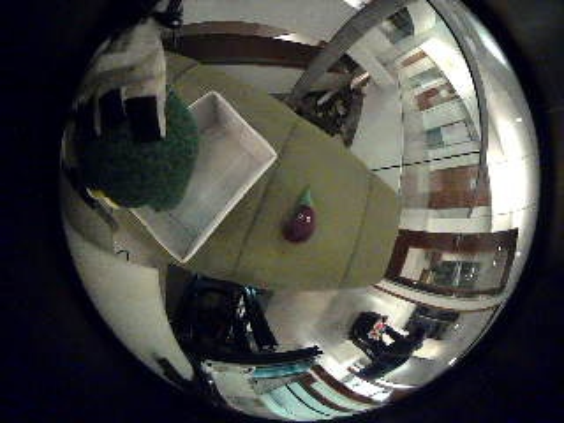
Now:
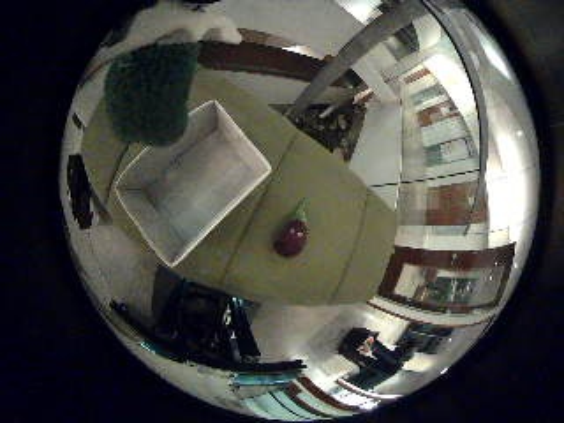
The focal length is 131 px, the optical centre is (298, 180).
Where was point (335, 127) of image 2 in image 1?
[334, 113]
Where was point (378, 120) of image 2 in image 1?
[377, 105]
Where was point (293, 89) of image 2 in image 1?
[290, 76]
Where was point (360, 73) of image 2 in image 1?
[356, 58]
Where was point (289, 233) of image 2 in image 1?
[297, 219]
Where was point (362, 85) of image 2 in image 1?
[358, 69]
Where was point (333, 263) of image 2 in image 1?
[341, 247]
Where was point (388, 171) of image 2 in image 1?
[389, 155]
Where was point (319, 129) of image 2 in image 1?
[318, 116]
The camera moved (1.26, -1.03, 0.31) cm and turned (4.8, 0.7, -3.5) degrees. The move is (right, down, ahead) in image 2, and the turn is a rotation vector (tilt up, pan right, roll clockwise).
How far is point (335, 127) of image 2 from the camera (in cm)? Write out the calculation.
Match in image 1: (334, 113)
Lens distortion: too large to triangulate
Estimated depth ≈ 582.1 cm
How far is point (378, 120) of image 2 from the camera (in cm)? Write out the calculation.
Match in image 1: (377, 105)
Lens distortion: too large to triangulate
Estimated depth ≈ 398.8 cm
